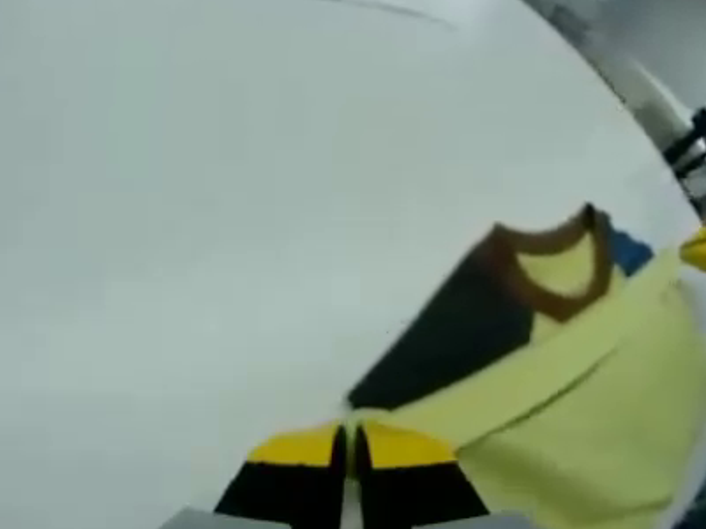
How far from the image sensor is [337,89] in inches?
8.67

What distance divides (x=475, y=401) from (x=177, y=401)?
0.386 ft

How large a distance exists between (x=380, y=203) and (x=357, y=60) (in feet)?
0.442

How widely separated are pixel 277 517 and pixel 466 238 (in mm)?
165

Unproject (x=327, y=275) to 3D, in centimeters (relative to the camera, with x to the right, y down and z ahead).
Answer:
(-1.1, 0.5, 15.5)

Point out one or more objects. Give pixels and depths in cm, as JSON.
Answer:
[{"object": "white tabletop", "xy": [120, 207], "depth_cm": 13.6}]

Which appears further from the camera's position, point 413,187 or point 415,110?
point 415,110

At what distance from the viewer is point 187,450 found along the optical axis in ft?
0.346

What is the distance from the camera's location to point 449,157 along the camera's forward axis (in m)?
0.223

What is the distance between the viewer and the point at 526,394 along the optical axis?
0.510 feet

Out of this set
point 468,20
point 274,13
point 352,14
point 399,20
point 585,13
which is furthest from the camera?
point 585,13

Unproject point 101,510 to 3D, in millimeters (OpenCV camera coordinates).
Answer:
(-83, 82, 83)

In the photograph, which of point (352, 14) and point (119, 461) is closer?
point (119, 461)

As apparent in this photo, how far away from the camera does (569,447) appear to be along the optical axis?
0.154 meters

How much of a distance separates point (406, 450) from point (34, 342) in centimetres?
13.4

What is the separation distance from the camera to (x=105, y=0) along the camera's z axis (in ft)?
0.660

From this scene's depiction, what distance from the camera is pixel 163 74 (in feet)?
0.589

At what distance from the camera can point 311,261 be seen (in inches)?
6.14
